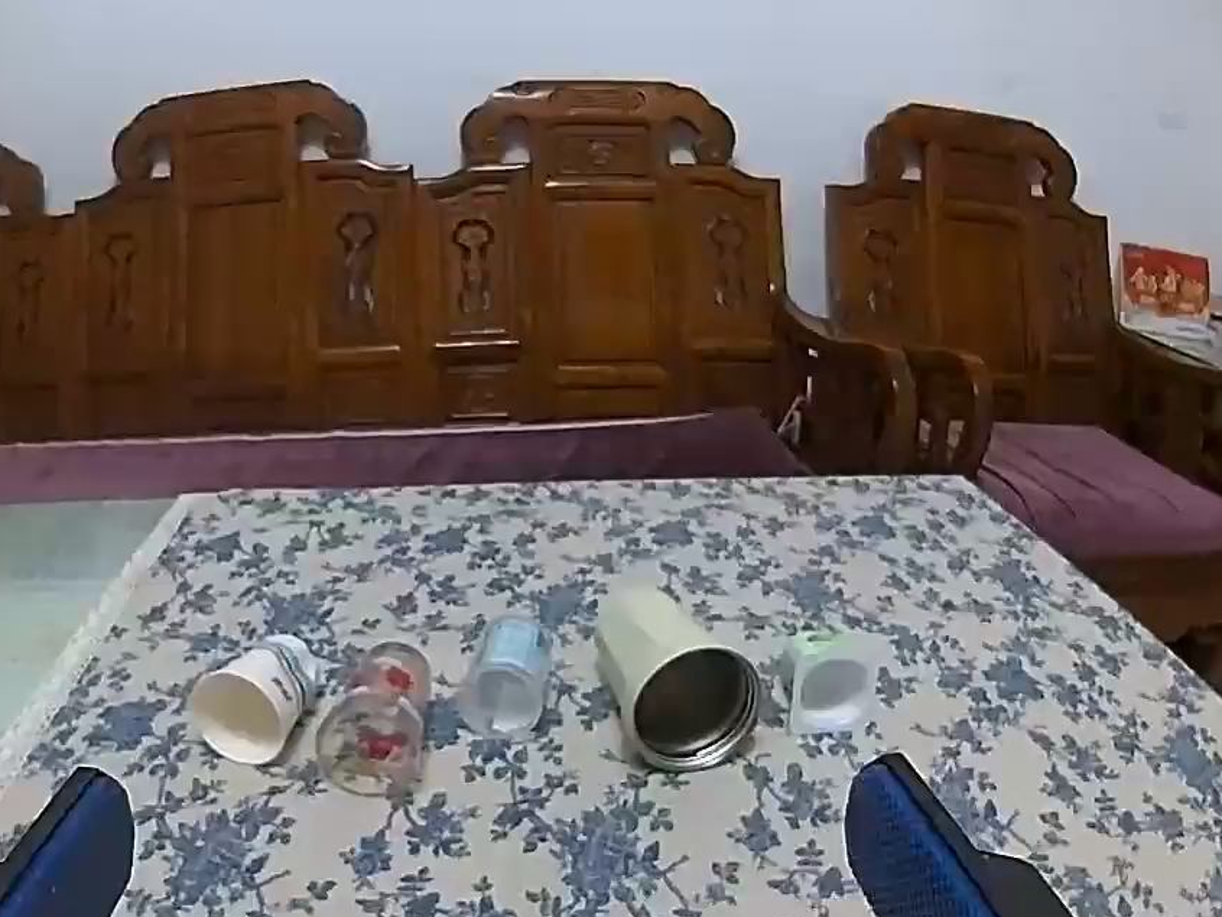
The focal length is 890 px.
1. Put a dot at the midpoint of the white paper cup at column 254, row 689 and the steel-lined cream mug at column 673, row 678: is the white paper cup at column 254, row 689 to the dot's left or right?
left
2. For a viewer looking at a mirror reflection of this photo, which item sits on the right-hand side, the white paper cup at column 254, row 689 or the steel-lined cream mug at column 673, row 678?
the white paper cup
